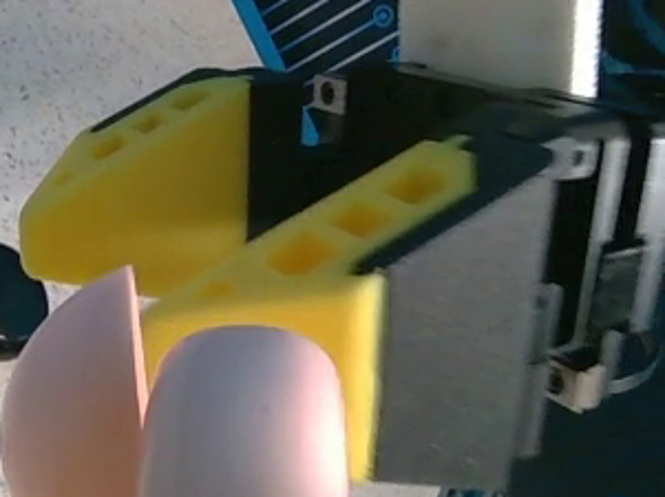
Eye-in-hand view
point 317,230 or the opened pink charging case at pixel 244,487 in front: opened pink charging case at pixel 244,487
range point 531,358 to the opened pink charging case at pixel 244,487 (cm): 8.8
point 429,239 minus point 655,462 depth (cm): -61.2
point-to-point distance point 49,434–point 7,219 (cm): 28.7
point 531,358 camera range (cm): 15.1
